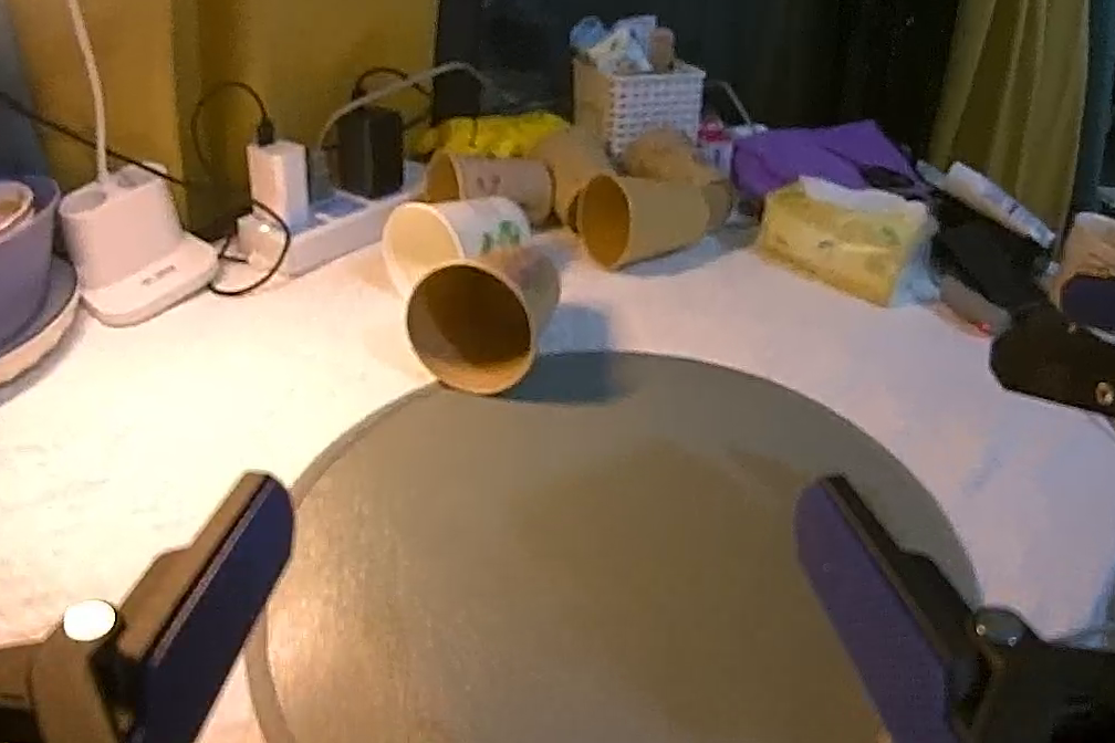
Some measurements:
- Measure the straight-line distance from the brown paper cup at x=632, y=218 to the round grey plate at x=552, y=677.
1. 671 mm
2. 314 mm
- 2
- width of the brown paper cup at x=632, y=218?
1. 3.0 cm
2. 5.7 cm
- 2
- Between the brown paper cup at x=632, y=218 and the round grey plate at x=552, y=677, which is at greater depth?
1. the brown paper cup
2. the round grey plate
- 1
